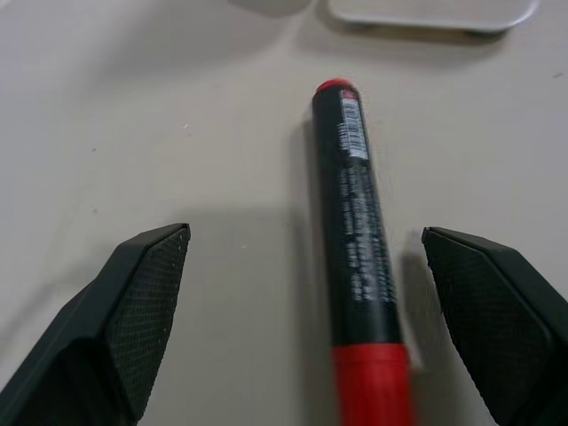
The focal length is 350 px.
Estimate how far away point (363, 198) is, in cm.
10.0
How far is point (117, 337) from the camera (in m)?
0.060
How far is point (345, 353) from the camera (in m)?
0.084
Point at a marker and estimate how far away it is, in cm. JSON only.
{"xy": [369, 352], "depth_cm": 8.1}
